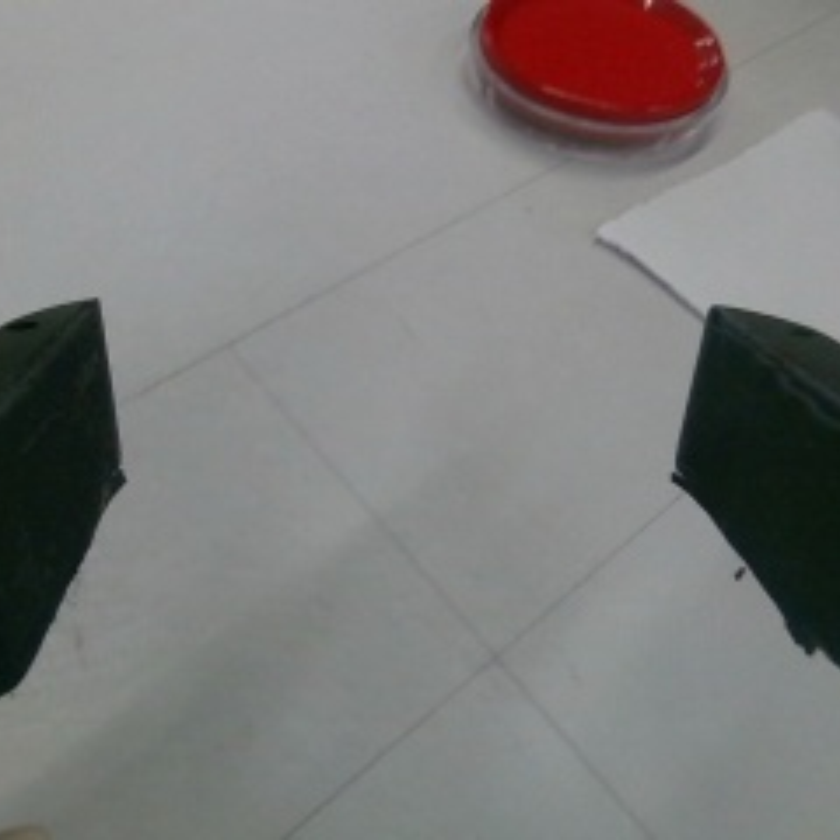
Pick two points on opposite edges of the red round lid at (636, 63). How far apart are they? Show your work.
True size: about 7.4 cm
Opposite edges: (488, 63), (722, 63)
Size in pixels = 722 - 488 = 234 px
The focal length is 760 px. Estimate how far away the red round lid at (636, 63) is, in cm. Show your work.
Distance = focal length * true size / size in pixels = 760 * 7.4 / 234 = 24.0 cm
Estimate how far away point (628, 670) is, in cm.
14.5
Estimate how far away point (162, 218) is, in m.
0.20
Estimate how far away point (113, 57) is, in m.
0.24
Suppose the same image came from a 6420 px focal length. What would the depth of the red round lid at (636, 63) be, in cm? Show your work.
Distance = focal length * true size / size in pixels = 6420 * 7.4 / 234 = 203.0 cm
